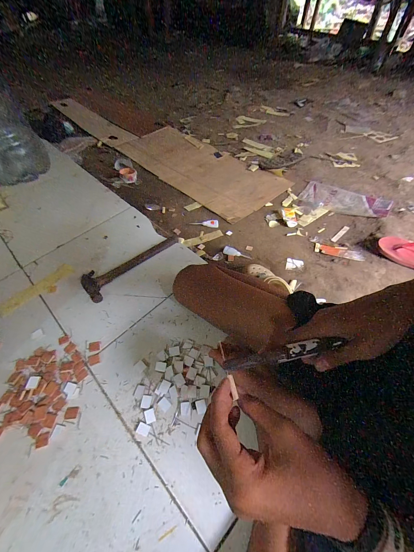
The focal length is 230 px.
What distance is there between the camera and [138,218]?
0.800m

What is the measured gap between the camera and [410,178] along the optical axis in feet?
3.459

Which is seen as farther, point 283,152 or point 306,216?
point 283,152

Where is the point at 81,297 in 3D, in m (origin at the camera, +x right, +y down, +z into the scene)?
(-0.341, 0.058, 0.617)

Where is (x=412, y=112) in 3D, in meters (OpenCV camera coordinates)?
(1.370, -1.090, 1.510)

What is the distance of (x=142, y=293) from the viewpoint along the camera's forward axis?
2.025ft

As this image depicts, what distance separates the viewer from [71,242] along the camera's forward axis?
0.735 m

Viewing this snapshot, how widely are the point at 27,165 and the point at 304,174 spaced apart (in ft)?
4.210

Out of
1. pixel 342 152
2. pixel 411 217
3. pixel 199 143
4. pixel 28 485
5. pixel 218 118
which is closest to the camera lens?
pixel 28 485

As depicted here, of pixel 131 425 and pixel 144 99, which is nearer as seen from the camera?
pixel 131 425

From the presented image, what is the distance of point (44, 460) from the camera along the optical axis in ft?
1.353

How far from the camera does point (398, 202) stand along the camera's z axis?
0.980 m

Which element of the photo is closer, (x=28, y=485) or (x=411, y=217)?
(x=28, y=485)

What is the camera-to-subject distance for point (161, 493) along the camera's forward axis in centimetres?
38.6

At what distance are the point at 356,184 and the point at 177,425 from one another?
125.7cm

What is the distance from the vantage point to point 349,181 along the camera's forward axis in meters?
1.111

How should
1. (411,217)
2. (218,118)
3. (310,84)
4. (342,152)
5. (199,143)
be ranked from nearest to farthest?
(411,217) → (342,152) → (199,143) → (218,118) → (310,84)

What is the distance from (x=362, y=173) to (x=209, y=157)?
820 mm

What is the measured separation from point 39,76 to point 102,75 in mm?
511

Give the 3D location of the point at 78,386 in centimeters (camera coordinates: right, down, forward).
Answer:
(-27.0, 23.4, 48.1)

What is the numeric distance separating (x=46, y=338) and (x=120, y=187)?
31.11 inches

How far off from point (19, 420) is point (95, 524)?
235mm

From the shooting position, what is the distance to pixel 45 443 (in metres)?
0.426
